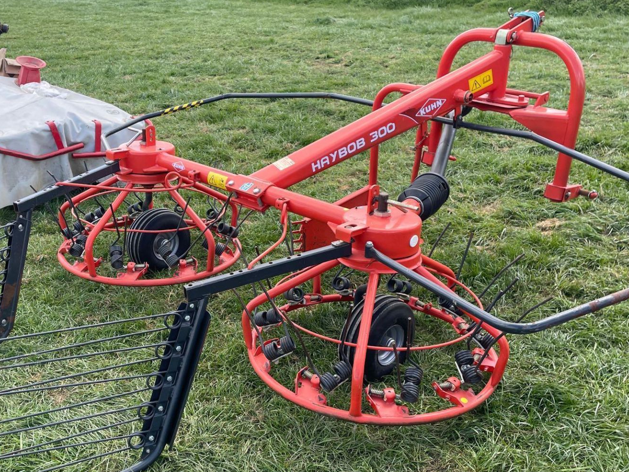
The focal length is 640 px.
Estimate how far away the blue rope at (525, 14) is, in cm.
389.6
